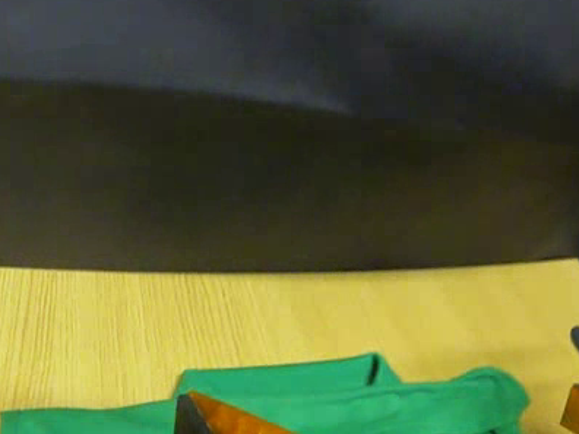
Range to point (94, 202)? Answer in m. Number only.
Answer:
0.283
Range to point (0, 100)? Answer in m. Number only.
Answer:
0.208
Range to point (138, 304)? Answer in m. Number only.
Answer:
0.329
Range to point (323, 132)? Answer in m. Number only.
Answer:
0.308
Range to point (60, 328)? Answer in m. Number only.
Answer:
0.286
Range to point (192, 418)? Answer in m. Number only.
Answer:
0.131
